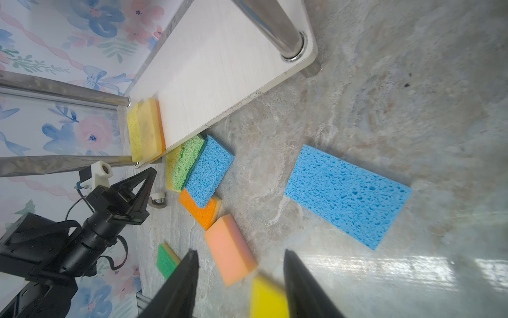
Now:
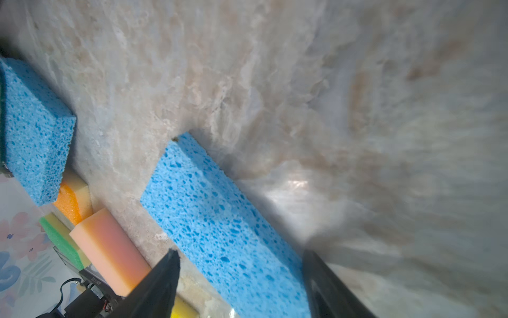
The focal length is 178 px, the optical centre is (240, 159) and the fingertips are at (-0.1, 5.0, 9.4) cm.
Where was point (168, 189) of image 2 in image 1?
[303, 171]
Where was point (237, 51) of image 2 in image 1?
[326, 115]
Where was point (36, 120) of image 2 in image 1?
[218, 158]
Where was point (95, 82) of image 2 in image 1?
[255, 137]
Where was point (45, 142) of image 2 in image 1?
[219, 167]
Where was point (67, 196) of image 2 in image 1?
[213, 203]
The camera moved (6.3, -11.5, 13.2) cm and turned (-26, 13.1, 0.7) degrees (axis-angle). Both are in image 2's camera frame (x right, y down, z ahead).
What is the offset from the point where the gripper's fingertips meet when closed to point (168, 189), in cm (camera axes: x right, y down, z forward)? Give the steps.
Match in image 1: (303, 171)
Lens distortion: small
With the camera's turn undone = (303, 171) rotated by (26, -13.1, -0.7) degrees = (262, 87)
Shift in y = 87 − 189 = -102 px
Pixels from centre = 87 − 159 = -72 px
Depth = (focal length × move down − pixels from centre × move ahead) / shift = (178 × (-11.5) − (-72) × 13.2) / (-102) = (-2047 − (-950.4)) / (-102) = -1096.6 / (-102) = 10.8 cm
Right of the camera = (x − centre x) × depth / focal length = (168 − 240) × 10.8 / 178 = -4.4 cm
Down from the camera = (y − centre y) × depth / focal length = (189 − 159) × 10.8 / 178 = 1.8 cm
From the fingertips = (right, down, depth) − fingertips = (-4.4, 1.8, 10.8) − (-0.1, 5.0, 9.4) = (-4.3, -3.2, 1.4) cm
Between the fingers? no
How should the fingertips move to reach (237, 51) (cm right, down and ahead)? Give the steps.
Match in image 1: (326, 115)
Lens distortion: small
With the camera's turn undone = (326, 115) rotated by (26, -13.1, -0.7) degrees = (293, 19)
Shift in x = 293 − 237 = 56 px
Pixels from centre = 293 − 240 = 53 px
Depth = (focal length × move right − pixels from centre × move ahead) / shift = (178 × 6.3 − 53 × 13.2) / 56 = (1121.4 − 699.6) / 56 = 421.8 / 56 = 7.5 cm
Right of the camera ≈ -0.1 cm
Down from the camera ≈ -4.3 cm
From the fingertips = (right, down, depth) − fingertips = (-0.1, -4.3, 7.5) − (-0.1, 5.0, 9.4) = (0.0, -9.3, -1.9) cm
Between the fingers? no
